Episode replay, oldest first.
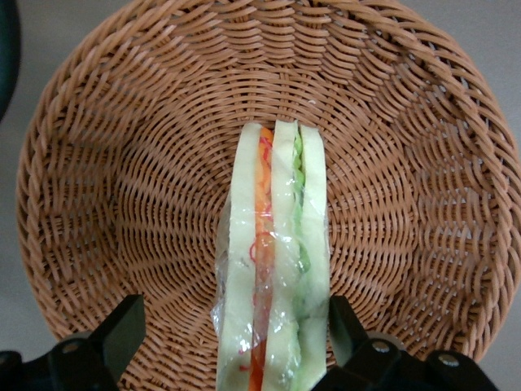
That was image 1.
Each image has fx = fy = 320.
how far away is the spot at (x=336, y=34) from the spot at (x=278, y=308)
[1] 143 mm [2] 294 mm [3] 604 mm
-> 1
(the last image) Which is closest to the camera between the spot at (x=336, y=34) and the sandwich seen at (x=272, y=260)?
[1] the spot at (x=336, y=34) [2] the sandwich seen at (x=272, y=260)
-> 2
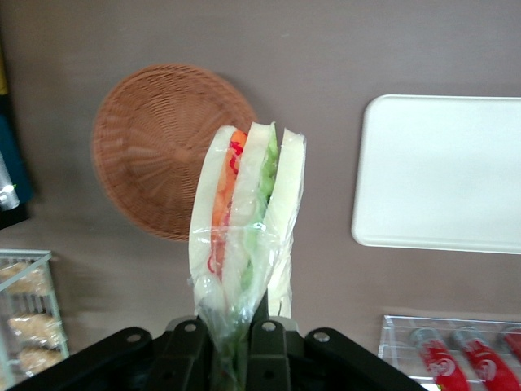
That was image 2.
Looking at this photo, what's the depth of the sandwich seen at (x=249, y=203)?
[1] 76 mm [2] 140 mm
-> 2
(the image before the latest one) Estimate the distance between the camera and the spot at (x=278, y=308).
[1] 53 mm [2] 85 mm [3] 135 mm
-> 3
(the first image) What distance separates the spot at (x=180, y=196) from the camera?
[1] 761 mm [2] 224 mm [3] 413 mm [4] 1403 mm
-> 2
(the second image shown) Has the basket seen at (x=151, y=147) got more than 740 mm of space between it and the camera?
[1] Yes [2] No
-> 2
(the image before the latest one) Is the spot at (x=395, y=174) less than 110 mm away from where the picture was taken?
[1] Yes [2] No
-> 2
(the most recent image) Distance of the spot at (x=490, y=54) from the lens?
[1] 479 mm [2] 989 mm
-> 1
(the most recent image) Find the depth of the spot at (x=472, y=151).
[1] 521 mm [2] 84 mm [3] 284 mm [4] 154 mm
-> 1
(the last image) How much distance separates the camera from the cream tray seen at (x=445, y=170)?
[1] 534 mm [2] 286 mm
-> 1
